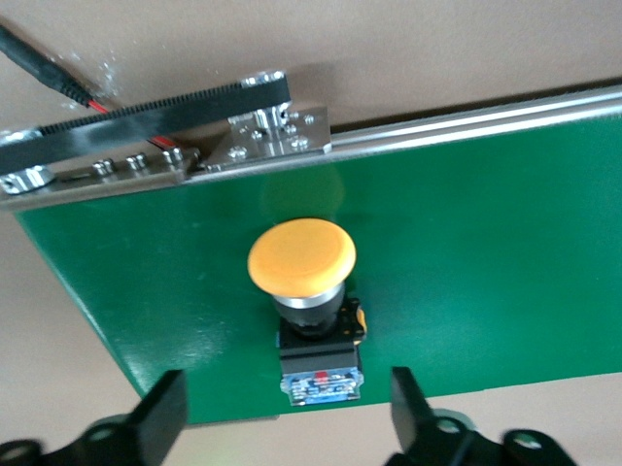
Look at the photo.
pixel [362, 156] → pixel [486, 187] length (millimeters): 50
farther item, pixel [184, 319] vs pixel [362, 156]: pixel [184, 319]
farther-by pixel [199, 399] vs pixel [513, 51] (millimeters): 29
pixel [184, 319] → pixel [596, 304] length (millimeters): 195
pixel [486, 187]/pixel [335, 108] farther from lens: pixel [335, 108]
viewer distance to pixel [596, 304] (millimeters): 175
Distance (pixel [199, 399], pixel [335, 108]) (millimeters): 177
